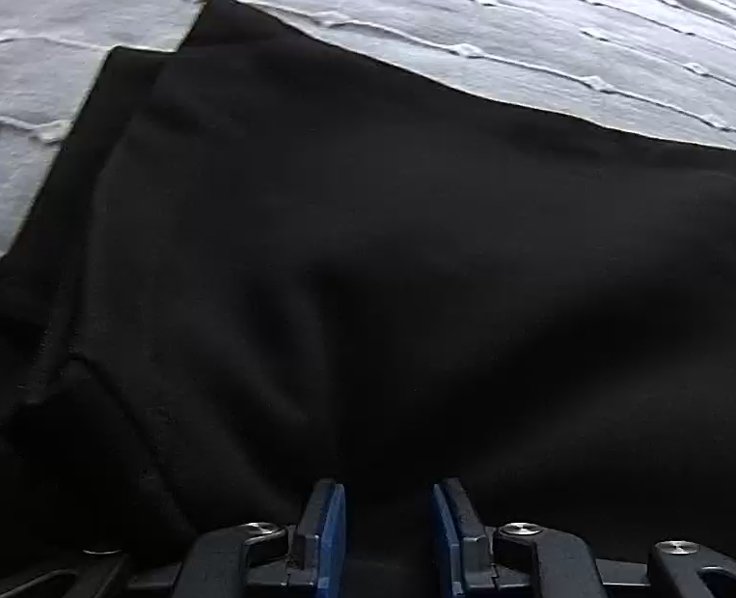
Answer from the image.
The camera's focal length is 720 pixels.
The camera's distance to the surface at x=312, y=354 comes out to 16.9 centimeters.
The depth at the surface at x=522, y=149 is 26.2 centimeters.
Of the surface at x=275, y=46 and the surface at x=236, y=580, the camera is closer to the surface at x=236, y=580.
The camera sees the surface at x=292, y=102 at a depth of 24.0 centimeters.
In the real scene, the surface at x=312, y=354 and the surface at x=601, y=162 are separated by 16.1 centimeters, point to point.
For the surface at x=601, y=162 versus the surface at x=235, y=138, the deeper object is the surface at x=601, y=162.
